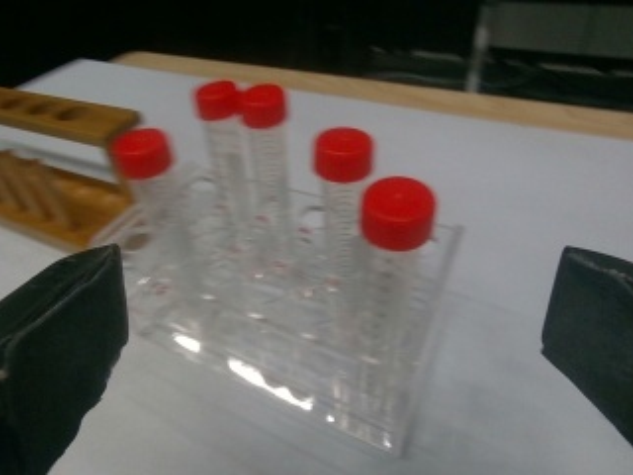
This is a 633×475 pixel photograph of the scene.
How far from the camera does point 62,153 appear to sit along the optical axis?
1.347ft

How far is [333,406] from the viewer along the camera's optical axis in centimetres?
20.9

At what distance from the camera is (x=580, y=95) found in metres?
1.737

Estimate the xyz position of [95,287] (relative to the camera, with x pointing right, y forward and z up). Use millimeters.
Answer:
(-38, 73, -9)

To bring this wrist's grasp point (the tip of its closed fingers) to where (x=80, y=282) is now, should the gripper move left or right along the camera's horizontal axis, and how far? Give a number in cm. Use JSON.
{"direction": "left", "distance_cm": 4.2}

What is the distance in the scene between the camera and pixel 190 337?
0.235 m

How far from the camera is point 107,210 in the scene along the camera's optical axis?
31.0cm

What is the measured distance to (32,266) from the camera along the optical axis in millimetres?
292

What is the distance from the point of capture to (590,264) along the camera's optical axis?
0.076 meters

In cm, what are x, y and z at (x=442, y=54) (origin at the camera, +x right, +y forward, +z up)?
(60.3, 210.6, 88.3)

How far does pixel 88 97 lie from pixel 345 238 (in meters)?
0.482

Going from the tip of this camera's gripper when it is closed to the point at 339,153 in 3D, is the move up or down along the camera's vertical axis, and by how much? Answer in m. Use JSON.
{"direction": "up", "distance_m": 0.033}

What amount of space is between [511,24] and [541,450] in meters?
1.668

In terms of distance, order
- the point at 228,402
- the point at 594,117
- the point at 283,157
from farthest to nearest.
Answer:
the point at 594,117
the point at 228,402
the point at 283,157

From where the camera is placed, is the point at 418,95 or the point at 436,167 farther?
the point at 418,95

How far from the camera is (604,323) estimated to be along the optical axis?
7.4 cm

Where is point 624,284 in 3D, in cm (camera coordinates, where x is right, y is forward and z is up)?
(4.9, 7.2, -0.7)

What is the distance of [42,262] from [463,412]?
0.287m

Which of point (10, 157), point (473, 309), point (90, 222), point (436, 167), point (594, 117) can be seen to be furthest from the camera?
point (594, 117)

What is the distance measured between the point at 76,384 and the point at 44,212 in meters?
0.285

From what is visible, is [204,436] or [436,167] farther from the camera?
[436,167]

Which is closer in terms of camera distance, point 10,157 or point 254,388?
point 254,388

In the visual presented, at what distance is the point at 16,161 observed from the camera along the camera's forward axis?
0.272 metres

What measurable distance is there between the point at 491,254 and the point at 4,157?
0.320m

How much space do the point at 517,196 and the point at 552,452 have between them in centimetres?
18.4

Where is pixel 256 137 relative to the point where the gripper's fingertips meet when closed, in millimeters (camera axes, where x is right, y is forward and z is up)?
(-28, 68, 49)

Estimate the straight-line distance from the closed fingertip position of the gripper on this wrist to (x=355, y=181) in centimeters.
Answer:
4.2
